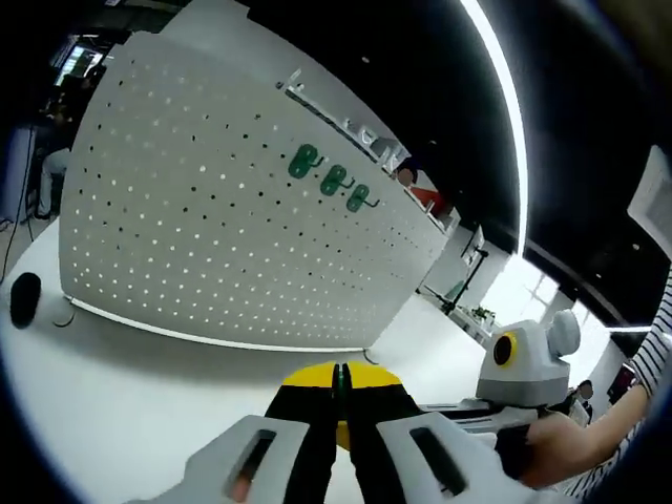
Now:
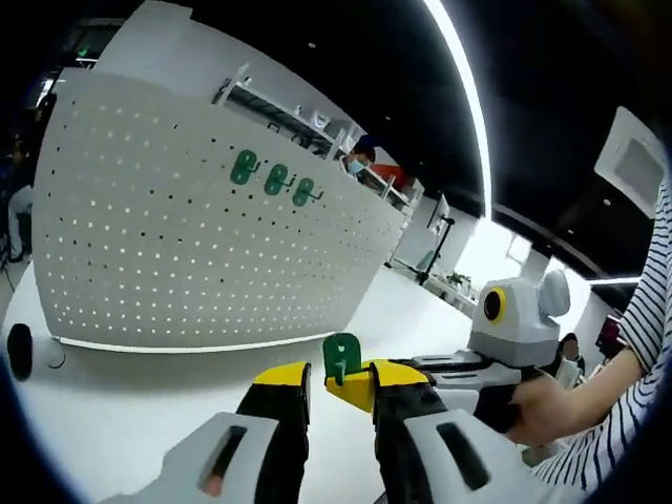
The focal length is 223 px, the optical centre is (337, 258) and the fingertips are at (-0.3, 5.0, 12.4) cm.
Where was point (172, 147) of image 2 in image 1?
[232, 126]
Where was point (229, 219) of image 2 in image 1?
[279, 212]
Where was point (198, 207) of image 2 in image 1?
[250, 193]
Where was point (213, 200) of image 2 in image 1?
[266, 189]
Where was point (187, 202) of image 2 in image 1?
[239, 185]
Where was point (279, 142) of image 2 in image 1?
[342, 142]
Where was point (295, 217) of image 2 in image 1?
[346, 223]
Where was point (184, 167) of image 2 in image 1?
[241, 149]
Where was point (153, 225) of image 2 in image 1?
[198, 203]
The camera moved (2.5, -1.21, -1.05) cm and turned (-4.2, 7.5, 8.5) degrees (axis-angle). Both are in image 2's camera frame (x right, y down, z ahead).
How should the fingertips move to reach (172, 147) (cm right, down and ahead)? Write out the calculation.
Match in image 1: (232, 126)
Lens distortion: too large to triangulate
Depth by eye ≈ 17.0 cm
Right of the camera ≈ -18.0 cm
Down from the camera ≈ -12.1 cm
Offset = (right, down, depth) - fingertips = (-18.0, -12.1, 17.0) - (-0.3, 5.0, 12.4) = (-17.7, -17.1, 4.6) cm
Is that point where the fingertips would close? no
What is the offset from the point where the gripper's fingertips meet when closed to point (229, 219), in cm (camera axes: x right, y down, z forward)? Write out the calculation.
Match in image 1: (279, 212)
Lens distortion: too large to triangulate
Depth by eye ≈ 26.3 cm
Right of the camera ≈ -14.1 cm
Down from the camera ≈ -5.0 cm
Offset = (right, down, depth) - fingertips = (-14.1, -5.0, 26.3) - (-0.3, 5.0, 12.4) = (-13.8, -10.0, 13.9) cm
Is that point where the fingertips would close? no
